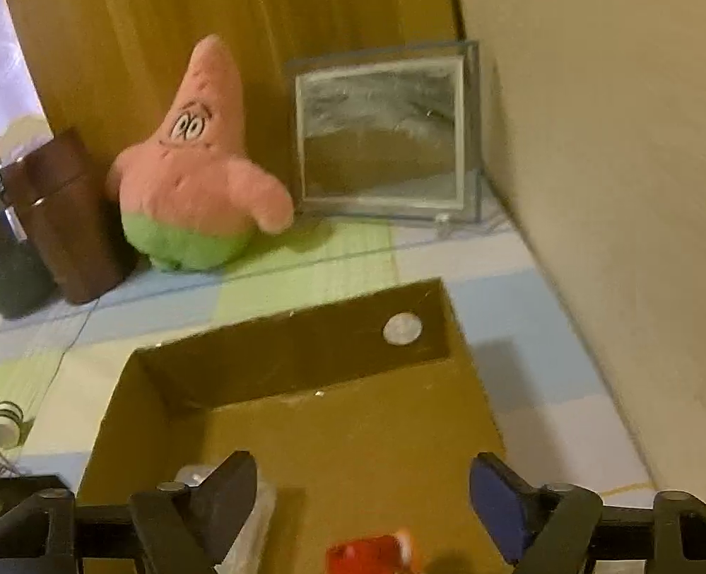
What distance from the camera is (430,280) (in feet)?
1.066

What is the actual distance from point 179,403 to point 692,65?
0.361 m

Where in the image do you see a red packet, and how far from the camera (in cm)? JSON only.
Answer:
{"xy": [372, 570], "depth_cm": 19.9}

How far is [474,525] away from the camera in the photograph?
244 mm

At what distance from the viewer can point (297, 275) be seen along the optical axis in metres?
0.498

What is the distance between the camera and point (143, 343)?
466 millimetres

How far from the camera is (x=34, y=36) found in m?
0.502

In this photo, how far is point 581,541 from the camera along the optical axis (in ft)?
0.226

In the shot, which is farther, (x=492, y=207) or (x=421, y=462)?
(x=492, y=207)

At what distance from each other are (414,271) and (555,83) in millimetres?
209

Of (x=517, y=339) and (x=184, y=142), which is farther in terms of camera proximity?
(x=184, y=142)

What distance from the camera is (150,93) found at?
553 mm

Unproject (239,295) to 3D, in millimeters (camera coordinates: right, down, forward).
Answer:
(-107, 7, 493)

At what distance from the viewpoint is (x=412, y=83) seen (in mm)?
475

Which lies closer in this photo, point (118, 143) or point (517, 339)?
point (517, 339)

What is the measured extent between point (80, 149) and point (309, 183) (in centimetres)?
26.9

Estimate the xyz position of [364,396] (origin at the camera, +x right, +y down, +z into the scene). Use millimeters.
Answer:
(7, 72, 341)

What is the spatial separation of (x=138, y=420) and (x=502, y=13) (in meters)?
0.407
